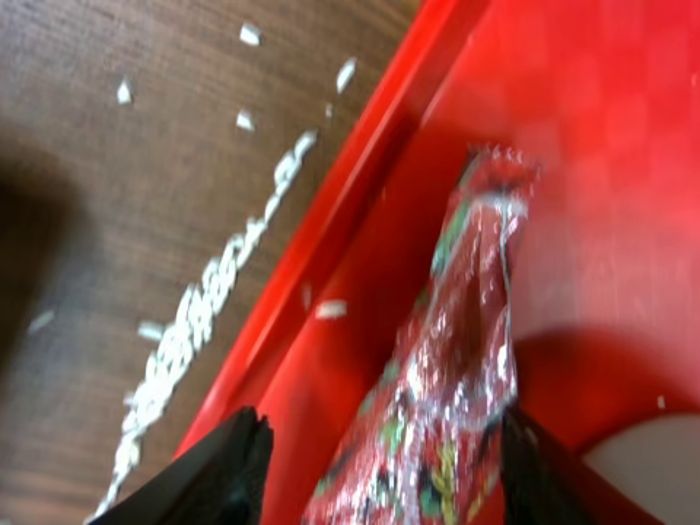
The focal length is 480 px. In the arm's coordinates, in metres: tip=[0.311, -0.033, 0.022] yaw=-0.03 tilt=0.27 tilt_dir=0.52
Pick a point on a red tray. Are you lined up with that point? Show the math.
Red tray: at (664, 96)
Going straight down, the gripper lands at: (352, 352)
Offset right in the picture ≈ 0.084 m
Offset up in the picture ≈ 0.066 m
Picture right, in the arm's axes = (cos(yaw), sin(yaw)) = (cos(-0.03), sin(-0.03)) = (1.000, -0.030)
Picture up, in the arm's axes = (-sin(yaw), cos(yaw)) = (0.030, 1.000)
Move = offset right × picture right + offset up × picture up = 0.084 × (1.000, -0.030) + 0.066 × (0.030, 1.000) = (0.086, 0.063) m
Goal = tip + move = (0.311, -0.033) + (0.086, 0.063) = (0.397, 0.030) m
Distance to move = √(0.086² + 0.063²) = 0.107 m
Lined up (within 0.02 m)? 0.107 ≥ 0.02, so no
